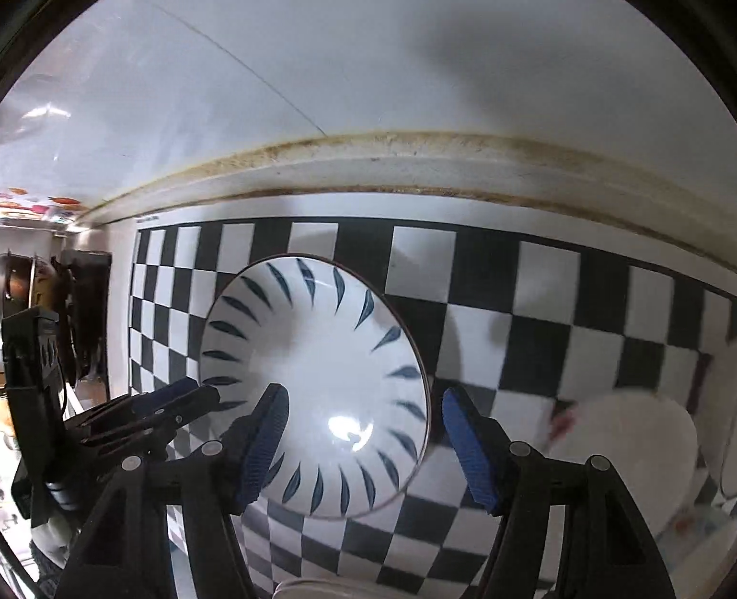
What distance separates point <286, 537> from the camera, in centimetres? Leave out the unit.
19.4
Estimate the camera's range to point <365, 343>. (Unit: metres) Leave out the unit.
0.174
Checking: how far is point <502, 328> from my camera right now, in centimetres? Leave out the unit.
14.8
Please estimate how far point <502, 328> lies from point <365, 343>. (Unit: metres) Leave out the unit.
0.080
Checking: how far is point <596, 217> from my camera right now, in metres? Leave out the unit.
0.126
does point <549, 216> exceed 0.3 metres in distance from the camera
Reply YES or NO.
NO
